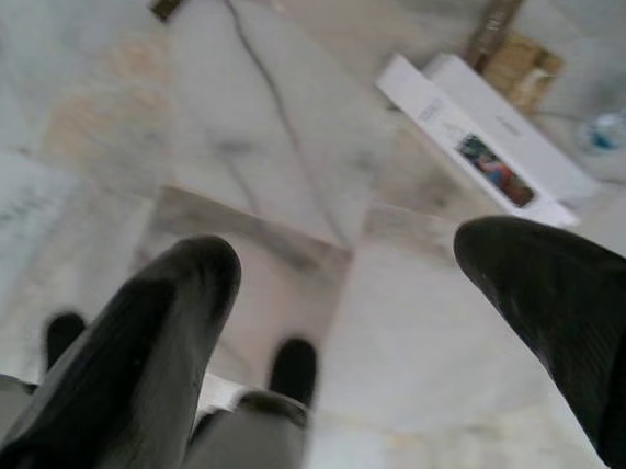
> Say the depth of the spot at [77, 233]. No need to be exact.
68 cm
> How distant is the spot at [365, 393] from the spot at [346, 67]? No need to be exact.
50 cm
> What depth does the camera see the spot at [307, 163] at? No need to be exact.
68 cm
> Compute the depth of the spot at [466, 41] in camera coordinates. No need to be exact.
68 cm
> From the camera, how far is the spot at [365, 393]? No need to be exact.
65 cm
